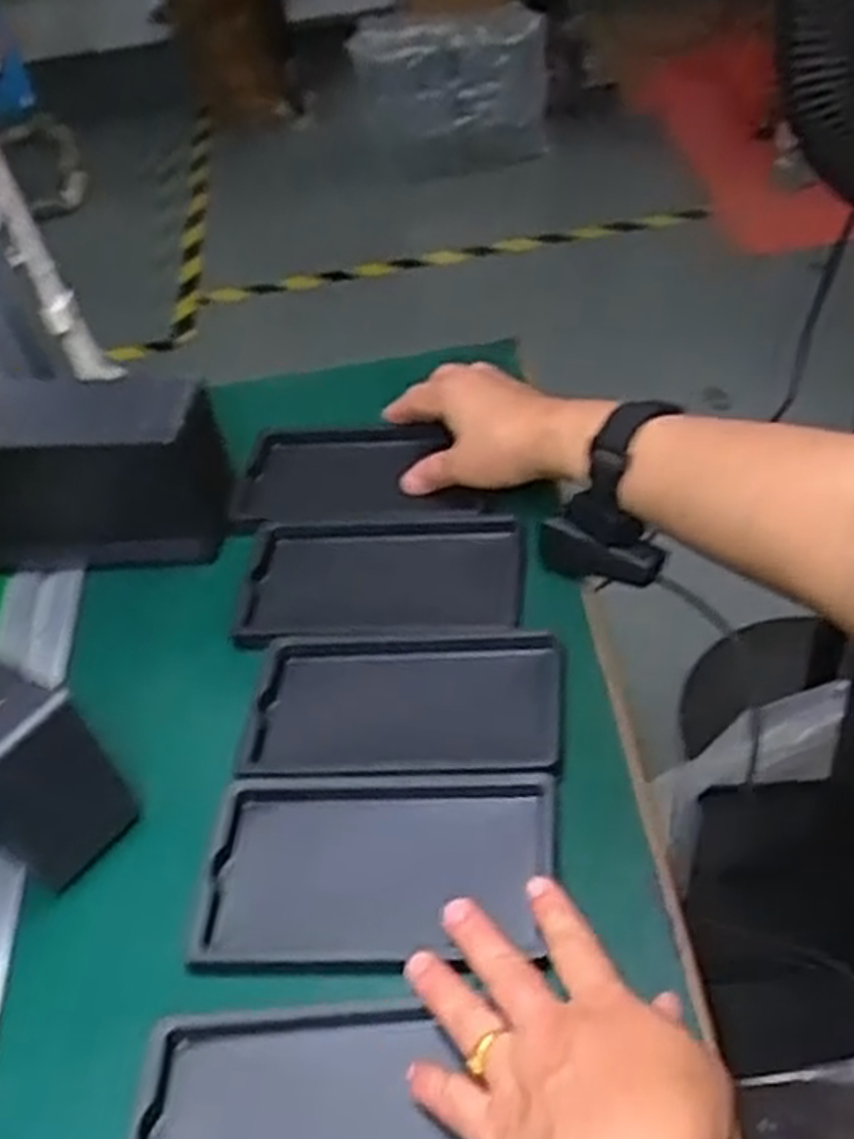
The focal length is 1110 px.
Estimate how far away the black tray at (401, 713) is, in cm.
58.0
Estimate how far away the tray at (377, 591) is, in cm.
65.1
